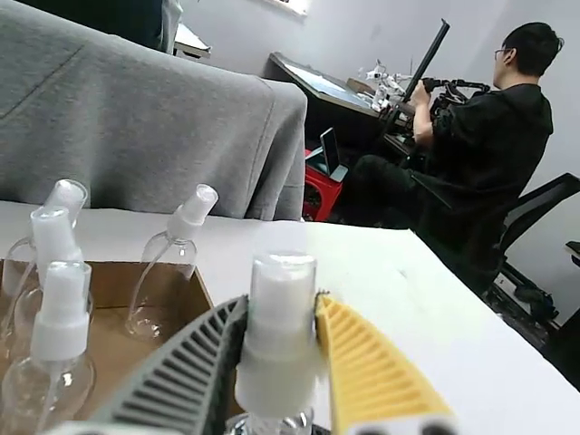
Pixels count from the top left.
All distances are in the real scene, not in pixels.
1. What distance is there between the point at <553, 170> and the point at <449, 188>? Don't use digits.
one hundred fifty-seven centimetres
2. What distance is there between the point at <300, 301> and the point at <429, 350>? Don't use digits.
forty-nine centimetres
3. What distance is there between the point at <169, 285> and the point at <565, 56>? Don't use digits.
three hundred two centimetres
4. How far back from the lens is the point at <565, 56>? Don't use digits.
two hundred fifty-four centimetres
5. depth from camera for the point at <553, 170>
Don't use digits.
two hundred fifty-four centimetres
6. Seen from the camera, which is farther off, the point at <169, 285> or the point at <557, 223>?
the point at <557, 223>
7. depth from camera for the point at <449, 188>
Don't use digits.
one hundred forty-one centimetres
